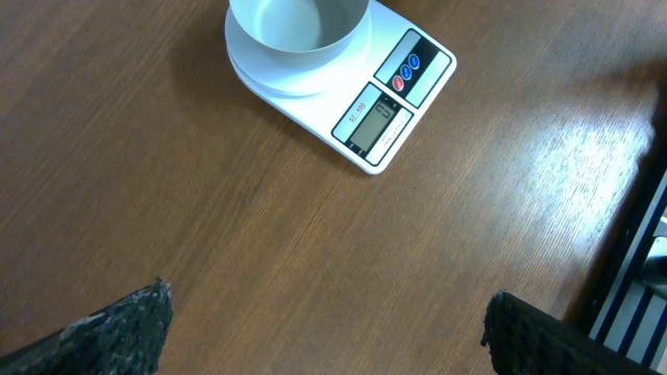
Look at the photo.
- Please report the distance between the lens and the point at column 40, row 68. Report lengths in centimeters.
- around 36.4 cm
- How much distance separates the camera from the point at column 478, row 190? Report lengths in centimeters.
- around 33.5 cm
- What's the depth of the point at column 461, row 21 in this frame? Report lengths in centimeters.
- around 37.0 cm
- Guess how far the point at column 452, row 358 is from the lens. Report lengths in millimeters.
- around 306 mm
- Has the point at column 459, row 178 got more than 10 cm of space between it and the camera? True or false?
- true
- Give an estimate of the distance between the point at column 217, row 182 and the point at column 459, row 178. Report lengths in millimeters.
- around 241 mm
